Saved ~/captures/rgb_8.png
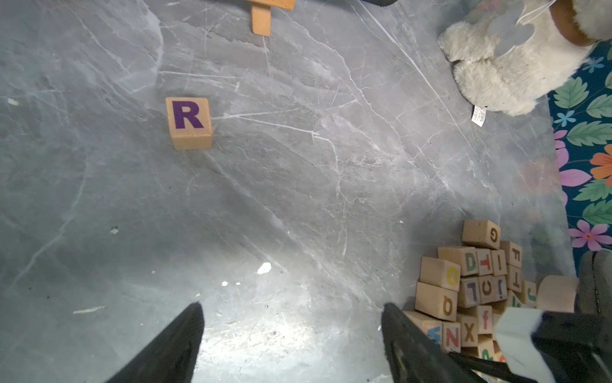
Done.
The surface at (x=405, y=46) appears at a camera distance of 30.9 cm.
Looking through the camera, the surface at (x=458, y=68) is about 33.2 cm away.
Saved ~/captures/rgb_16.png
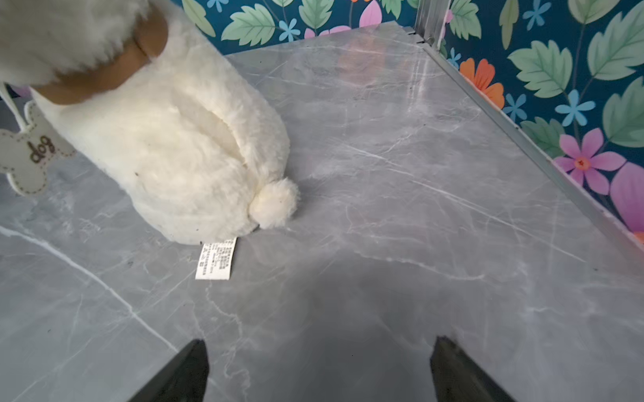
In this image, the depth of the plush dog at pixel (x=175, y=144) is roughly 13.0 cm.
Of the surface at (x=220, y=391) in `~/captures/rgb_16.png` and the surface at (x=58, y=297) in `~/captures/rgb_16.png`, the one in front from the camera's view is the surface at (x=220, y=391) in `~/captures/rgb_16.png`.
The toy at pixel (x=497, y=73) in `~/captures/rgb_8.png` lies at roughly 30.2 cm from the camera.
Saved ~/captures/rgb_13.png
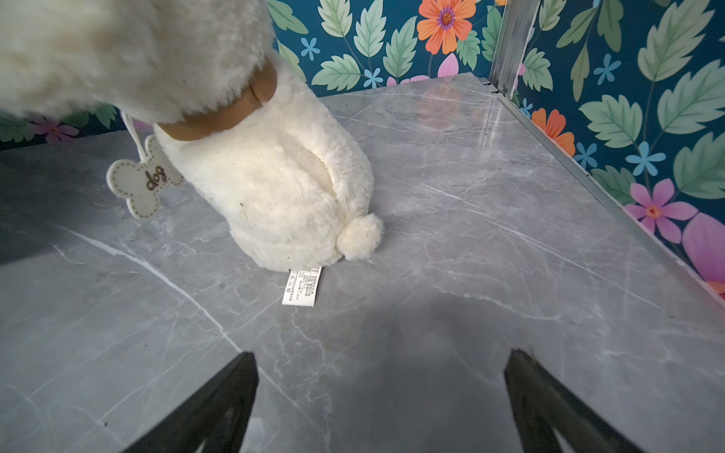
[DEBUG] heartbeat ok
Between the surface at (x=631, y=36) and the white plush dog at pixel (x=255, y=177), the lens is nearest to the white plush dog at pixel (x=255, y=177).
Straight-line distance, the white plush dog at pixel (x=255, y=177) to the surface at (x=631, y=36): 37.9 cm.
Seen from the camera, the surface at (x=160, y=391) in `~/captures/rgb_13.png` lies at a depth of 16.3 cm.
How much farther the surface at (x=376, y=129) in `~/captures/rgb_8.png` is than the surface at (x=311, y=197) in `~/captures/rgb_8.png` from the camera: 4.6 cm.
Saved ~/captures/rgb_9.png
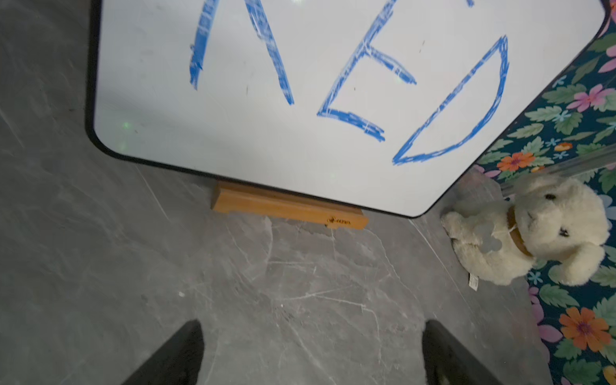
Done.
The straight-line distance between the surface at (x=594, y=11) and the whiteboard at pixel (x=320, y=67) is 28.1 cm.
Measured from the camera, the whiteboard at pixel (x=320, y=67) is 21.2 cm away.
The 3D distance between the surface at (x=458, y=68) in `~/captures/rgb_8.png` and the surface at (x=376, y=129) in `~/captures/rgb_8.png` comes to 19.8 cm.
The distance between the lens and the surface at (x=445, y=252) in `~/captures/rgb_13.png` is 21.0 cm.
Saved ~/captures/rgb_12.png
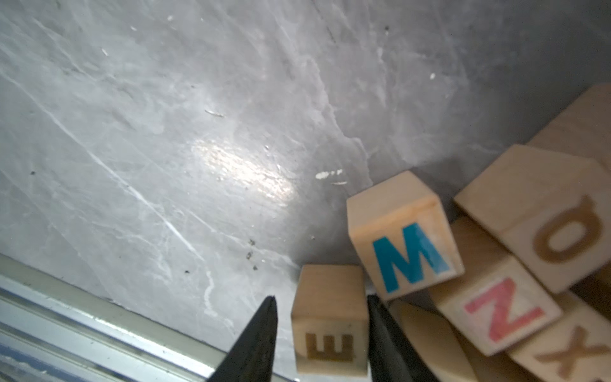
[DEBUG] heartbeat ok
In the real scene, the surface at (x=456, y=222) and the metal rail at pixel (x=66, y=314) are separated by 22.5 cm, point to point.
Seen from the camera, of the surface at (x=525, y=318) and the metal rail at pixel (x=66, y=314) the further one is the metal rail at pixel (x=66, y=314).
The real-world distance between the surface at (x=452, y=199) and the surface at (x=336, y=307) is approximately 6.4 cm.
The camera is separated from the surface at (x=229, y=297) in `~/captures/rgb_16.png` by 17.4 cm.
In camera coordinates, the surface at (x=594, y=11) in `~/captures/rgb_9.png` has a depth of 24.3 cm.
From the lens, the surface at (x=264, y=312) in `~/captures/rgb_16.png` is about 16.8 cm away.
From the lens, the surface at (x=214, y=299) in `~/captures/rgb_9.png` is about 27.2 cm away.
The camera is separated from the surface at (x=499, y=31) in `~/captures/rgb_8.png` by 26.9 cm.
